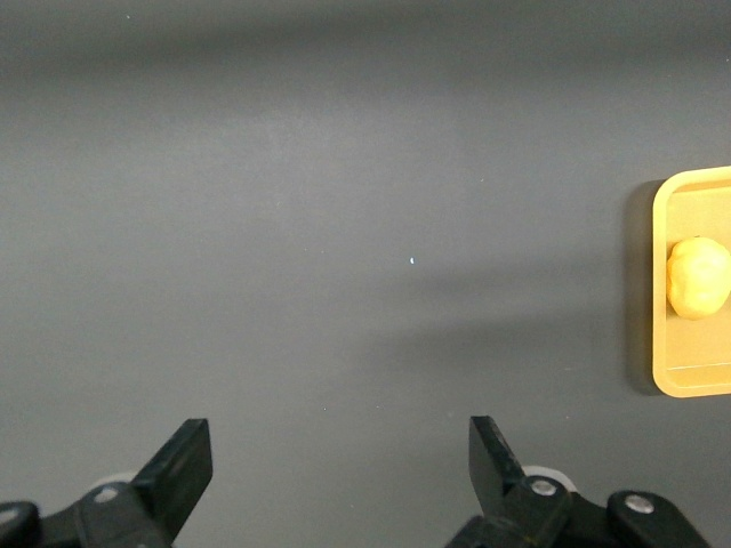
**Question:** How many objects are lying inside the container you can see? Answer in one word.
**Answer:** One

**Question:** Give me the depth of the spot at 697,277. A rough figure will do.
**Answer:** Roughly 19 inches

**Question:** What is the distance between the camera and the point at 431,523? A rough figure will do.
**Answer:** Roughly 24 inches

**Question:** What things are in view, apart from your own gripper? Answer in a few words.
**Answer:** A yellow tray, a lumpy yellow object, a grey surface

**Question:** What is the direct line distance between the point at 658,300 and the point at 72,309? A rough figure will do.
**Answer:** Roughly 28 inches

**Question:** Can you estimate how far the spot at 697,277 is from the point at 336,529? A rough figure will do.
**Answer:** Roughly 21 inches

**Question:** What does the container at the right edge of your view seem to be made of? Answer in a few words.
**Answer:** Smooth plastic

